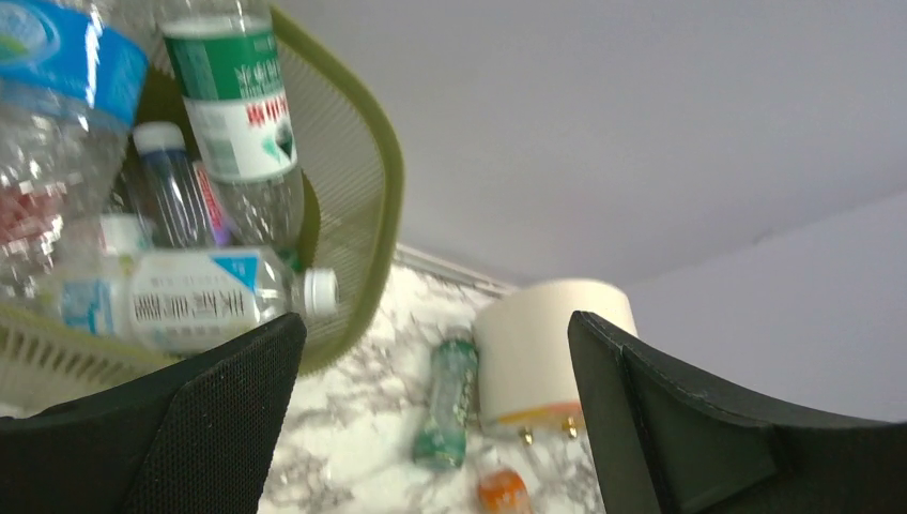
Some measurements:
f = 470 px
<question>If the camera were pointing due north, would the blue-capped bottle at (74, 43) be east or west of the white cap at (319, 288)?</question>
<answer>west</answer>
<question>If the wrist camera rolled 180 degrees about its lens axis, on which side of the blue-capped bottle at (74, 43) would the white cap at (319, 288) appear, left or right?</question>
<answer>left</answer>
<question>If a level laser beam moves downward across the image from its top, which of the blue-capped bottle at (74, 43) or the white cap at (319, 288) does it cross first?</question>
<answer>the blue-capped bottle</answer>
